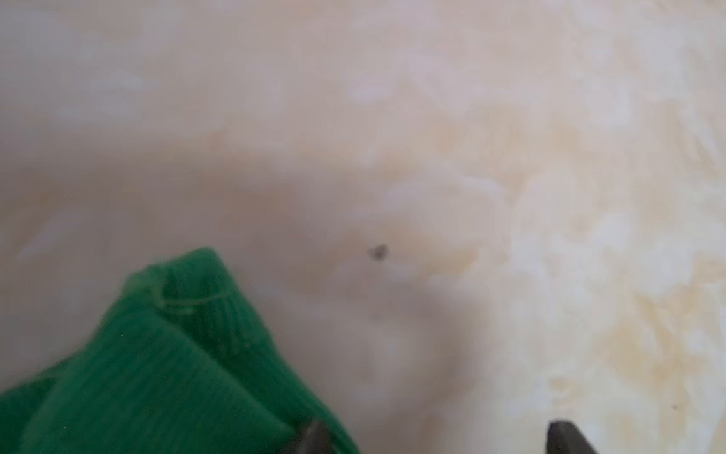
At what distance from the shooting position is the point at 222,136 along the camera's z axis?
119 millimetres

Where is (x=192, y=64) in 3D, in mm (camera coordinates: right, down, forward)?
(-44, -41, 123)

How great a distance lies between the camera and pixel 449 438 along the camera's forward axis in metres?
0.113

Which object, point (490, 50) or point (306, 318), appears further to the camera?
point (490, 50)

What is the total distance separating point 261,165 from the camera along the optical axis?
0.394ft

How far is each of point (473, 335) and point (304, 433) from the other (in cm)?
5.3

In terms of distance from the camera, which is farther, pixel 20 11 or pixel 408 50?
pixel 408 50

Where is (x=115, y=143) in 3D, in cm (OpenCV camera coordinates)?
(-5.7, -1.9, 11.3)

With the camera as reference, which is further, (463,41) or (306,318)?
(463,41)

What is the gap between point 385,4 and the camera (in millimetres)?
143

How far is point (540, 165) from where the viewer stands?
0.466 feet

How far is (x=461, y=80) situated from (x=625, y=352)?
101 millimetres

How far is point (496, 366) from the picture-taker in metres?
0.120

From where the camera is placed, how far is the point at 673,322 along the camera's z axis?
139 mm

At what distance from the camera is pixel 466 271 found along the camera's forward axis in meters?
0.125

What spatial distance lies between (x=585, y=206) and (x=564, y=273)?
0.026 m

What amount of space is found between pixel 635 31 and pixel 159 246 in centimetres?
20.1

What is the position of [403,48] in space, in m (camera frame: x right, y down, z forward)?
(0.014, -0.055, 0.140)

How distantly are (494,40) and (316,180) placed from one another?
0.281ft

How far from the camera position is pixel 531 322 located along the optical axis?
0.414 ft
